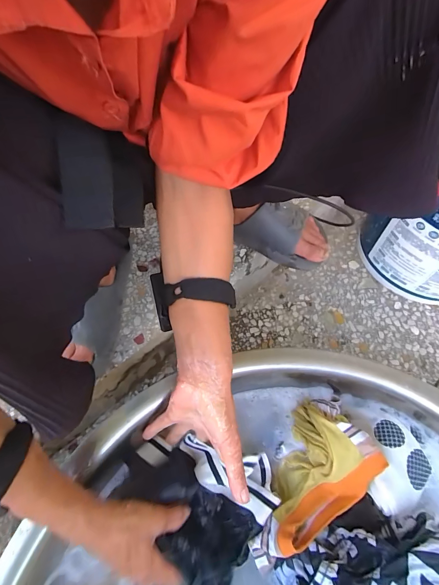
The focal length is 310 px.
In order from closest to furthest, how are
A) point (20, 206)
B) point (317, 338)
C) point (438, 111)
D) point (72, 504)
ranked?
point (20, 206) → point (438, 111) → point (72, 504) → point (317, 338)

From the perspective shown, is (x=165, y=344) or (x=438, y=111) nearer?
(x=438, y=111)

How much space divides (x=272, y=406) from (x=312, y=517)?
134 millimetres

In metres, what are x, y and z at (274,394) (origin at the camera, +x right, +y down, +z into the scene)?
(0.081, 0.149, 0.444)

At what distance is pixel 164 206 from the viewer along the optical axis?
30.5cm

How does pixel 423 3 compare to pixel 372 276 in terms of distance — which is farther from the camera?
pixel 372 276

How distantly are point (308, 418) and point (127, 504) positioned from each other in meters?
0.234

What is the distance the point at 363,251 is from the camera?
63.6cm

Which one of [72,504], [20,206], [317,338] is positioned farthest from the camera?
[317,338]

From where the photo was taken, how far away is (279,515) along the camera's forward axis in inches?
14.02

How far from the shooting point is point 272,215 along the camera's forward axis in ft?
1.584

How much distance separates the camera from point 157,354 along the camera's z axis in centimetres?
52.5

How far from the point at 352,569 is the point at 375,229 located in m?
0.508

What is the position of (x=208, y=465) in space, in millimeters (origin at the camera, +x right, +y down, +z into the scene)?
(-14, 218, 385)

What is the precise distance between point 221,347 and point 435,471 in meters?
0.315

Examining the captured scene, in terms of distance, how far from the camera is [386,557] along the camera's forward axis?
0.302 m

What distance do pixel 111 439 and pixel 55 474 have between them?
9.8 centimetres

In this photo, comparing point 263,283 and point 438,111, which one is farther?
point 263,283

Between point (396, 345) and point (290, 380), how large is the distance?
0.253 m

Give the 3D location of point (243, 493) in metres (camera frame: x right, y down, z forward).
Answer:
(0.024, 0.200, 0.304)

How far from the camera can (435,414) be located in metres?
0.377

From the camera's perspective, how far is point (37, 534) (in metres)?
0.323

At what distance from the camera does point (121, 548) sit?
296 mm
